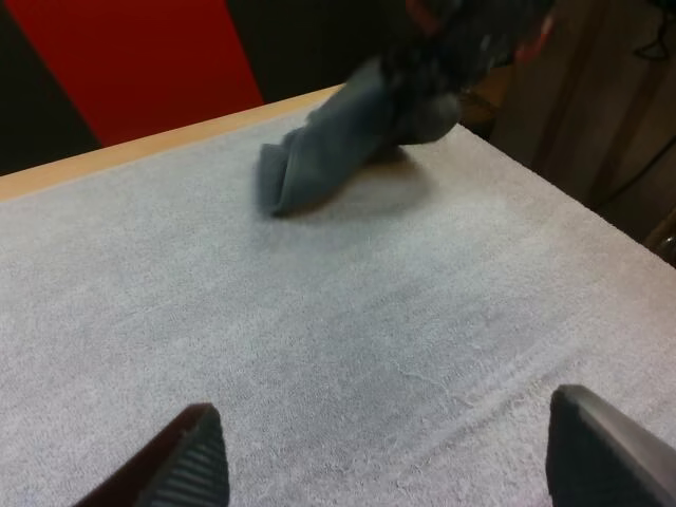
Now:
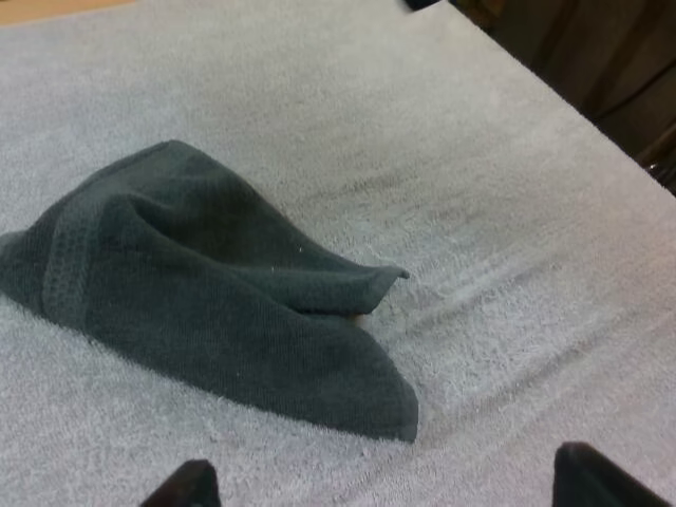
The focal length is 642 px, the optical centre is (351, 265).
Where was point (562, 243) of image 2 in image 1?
[584, 337]
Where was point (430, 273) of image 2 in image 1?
[457, 381]
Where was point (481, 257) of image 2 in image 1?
[505, 360]
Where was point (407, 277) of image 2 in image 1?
[434, 388]
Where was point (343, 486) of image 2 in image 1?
out of view
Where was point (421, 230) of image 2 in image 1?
[444, 339]
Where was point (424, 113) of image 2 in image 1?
[434, 223]
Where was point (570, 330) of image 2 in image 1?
hidden
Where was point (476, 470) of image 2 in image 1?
out of view
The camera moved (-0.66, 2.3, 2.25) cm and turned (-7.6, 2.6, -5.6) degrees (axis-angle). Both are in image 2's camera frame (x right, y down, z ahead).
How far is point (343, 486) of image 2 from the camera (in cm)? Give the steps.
In image 1: out of view, so can't triangulate
Depth: about 34.3 cm
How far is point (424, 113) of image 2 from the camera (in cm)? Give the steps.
In image 1: (434, 223)
Lens distortion: small
Corrected for the turn = (434, 223) rotated by (7.6, -2.6, 5.6) degrees = (414, 144)
Parallax in y = 144 - 113 = 31 px
Pixels from centre = 144 - 265 = -121 px
Depth = (focal length * move down - pixels from centre * move ahead) / parallax = (642 * 2.3 - (-121) * 2.25) / 31 = (1476.6 - (-272.25)) / 31 = 1748.85 / 31 = 56.4 cm
